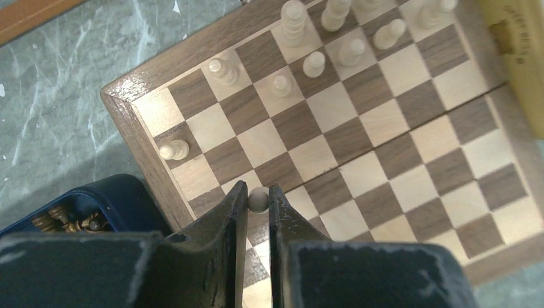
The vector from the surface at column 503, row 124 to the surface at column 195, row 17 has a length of 0.263 m.
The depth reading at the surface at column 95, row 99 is 0.249 m.
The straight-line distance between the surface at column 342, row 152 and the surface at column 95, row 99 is 0.223 m.
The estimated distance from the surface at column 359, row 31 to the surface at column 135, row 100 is 0.184 m.
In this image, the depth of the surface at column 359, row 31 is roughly 0.208 m.
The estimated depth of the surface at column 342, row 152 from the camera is 0.219 m.
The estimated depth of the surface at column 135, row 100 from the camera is 0.222 m.
